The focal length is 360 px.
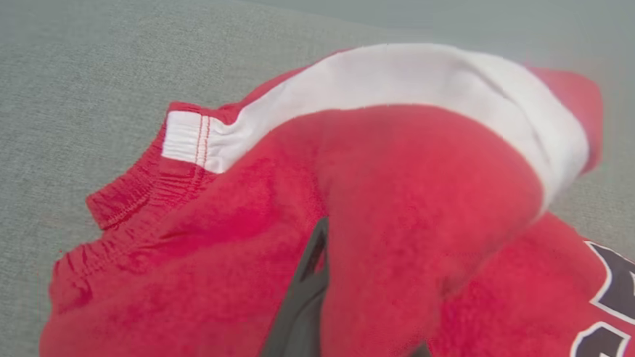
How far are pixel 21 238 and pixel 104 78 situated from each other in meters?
0.125

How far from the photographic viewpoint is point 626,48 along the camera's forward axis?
45.8 cm

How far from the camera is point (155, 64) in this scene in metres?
0.273

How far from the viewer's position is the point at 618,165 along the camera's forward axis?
23.8 centimetres

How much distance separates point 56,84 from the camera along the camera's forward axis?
25.9 centimetres

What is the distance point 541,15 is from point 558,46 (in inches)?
2.26

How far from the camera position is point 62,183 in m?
0.212

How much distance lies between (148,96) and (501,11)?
460 mm

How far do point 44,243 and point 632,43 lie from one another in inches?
25.98

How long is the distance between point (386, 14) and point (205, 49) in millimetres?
343

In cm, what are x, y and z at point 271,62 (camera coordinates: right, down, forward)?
(-3.5, -8.6, 27.3)

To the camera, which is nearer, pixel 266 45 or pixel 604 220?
pixel 604 220

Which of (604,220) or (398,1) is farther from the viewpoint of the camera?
(398,1)

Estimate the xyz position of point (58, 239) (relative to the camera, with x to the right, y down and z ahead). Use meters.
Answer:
(-0.137, 0.032, 0.194)

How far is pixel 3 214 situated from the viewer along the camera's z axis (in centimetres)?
20.1

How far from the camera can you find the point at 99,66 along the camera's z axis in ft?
0.891

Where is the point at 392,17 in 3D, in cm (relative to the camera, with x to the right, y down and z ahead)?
(11.1, -23.9, 53.0)

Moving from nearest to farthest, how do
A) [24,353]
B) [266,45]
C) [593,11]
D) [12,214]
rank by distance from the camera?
[24,353]
[12,214]
[266,45]
[593,11]

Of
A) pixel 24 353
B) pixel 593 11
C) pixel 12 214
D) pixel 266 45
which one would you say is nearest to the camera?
pixel 24 353

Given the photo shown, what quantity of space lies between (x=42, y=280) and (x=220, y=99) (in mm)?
144

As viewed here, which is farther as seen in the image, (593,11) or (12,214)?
(593,11)

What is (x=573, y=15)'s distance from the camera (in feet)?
1.470

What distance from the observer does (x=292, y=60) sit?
27.2cm
